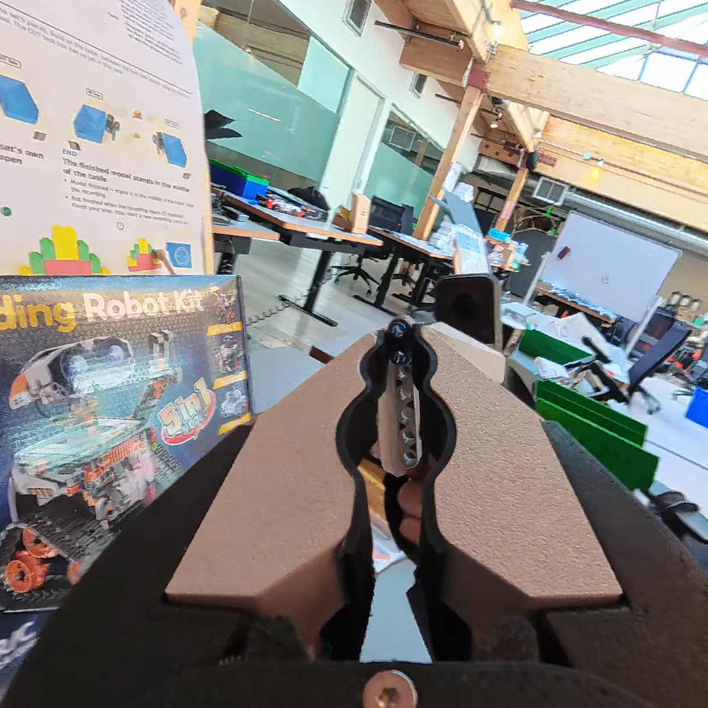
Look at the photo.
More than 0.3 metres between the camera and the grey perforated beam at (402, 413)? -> no
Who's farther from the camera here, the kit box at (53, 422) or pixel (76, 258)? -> Looks like pixel (76, 258).
